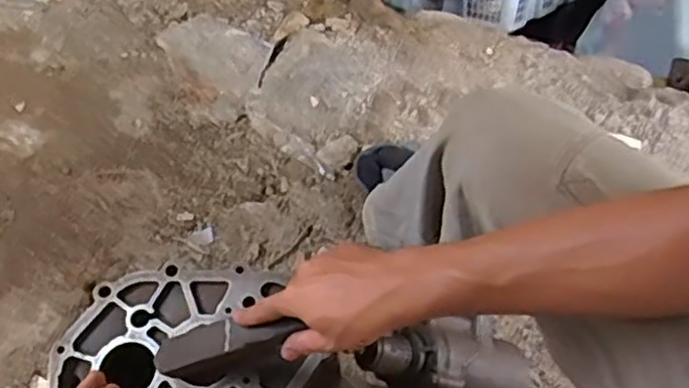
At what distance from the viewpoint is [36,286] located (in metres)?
0.932

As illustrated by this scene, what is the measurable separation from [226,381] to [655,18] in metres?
1.057

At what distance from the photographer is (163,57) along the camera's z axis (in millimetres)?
1126

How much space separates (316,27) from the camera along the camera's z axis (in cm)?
117.6

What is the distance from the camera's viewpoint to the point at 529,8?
4.582 ft

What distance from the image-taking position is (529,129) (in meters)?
0.503

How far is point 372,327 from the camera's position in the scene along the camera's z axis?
485 millimetres

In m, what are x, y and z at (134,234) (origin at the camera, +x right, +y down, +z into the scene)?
(-0.307, 0.060, 0.993)

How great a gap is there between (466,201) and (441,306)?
109mm

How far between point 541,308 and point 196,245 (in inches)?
24.87

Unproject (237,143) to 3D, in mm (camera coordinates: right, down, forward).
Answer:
(-166, -76, 1073)

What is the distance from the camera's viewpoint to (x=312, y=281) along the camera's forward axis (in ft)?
1.695

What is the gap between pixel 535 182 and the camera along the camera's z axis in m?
0.494

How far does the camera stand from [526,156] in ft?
1.640

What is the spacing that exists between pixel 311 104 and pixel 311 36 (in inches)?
5.33

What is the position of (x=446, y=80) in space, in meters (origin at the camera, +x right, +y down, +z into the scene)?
(0.151, -0.170, 1.107)
